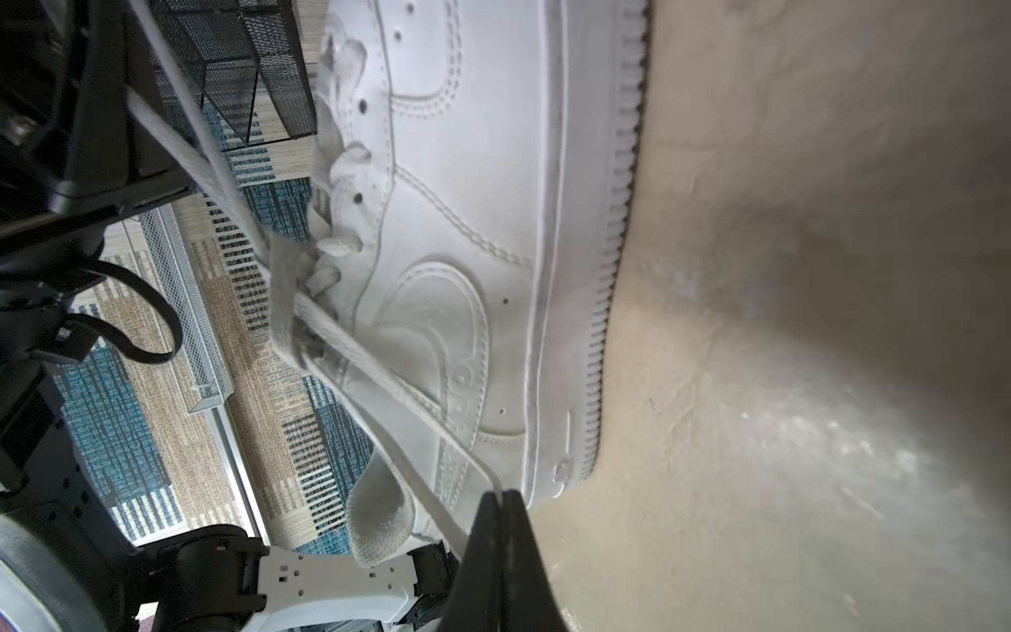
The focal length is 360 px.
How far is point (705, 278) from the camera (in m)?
0.09
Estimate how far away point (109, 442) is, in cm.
61.3
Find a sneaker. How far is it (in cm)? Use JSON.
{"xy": [479, 101], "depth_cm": 8.9}
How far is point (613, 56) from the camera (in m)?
0.08
